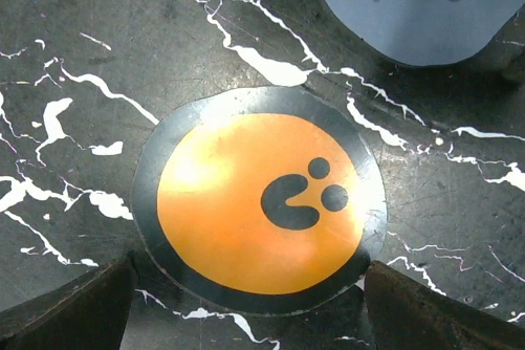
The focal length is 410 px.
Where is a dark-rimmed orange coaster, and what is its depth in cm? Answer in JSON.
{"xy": [260, 208], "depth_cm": 14.8}
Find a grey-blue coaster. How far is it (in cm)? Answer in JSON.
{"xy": [424, 14], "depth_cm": 13.9}
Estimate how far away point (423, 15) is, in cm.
13.9
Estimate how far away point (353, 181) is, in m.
0.148
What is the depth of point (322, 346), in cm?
15.8
